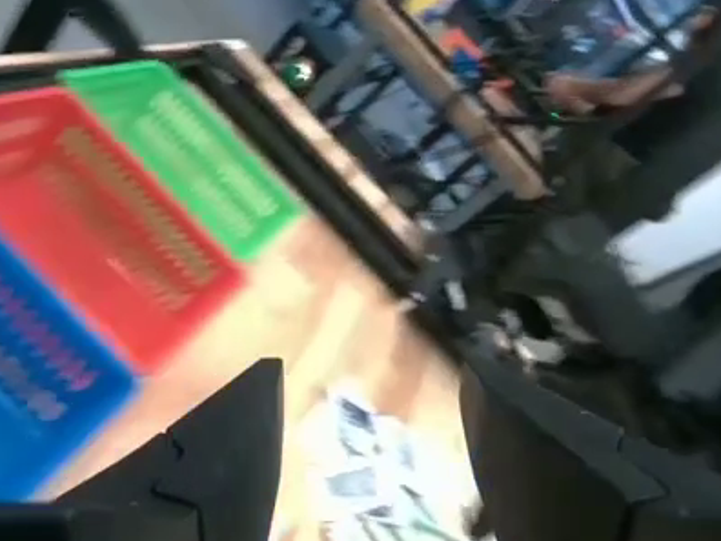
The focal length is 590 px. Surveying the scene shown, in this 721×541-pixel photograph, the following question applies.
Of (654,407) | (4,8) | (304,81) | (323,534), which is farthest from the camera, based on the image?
(304,81)

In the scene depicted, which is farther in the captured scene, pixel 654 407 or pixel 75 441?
pixel 654 407

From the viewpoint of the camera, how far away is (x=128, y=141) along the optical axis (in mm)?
432

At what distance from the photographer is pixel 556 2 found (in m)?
3.22

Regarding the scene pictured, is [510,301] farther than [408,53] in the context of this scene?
No

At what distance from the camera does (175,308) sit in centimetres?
34.8

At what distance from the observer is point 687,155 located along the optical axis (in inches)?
20.11

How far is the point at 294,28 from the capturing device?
237.3cm

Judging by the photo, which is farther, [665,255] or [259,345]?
[665,255]

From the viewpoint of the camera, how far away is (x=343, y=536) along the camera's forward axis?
13.76 inches

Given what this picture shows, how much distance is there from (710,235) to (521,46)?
251.8 centimetres

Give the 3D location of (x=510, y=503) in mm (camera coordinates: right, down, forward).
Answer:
(22, 34, 86)

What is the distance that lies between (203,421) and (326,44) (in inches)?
100.68

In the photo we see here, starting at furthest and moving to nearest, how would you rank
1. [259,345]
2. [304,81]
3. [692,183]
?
[304,81]
[692,183]
[259,345]

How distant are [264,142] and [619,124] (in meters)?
1.60

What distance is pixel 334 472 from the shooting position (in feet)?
1.24

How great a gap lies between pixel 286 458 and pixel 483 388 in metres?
0.29

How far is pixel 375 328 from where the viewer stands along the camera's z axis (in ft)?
1.76

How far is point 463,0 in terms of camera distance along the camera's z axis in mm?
1912

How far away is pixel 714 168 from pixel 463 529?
0.36 meters

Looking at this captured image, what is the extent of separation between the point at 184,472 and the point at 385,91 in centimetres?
309.5

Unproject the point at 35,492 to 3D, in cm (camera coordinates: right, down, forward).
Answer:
(-10.5, 7.2, 18.1)

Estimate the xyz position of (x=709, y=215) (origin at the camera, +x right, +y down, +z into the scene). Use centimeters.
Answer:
(200.3, -31.3, 352.4)
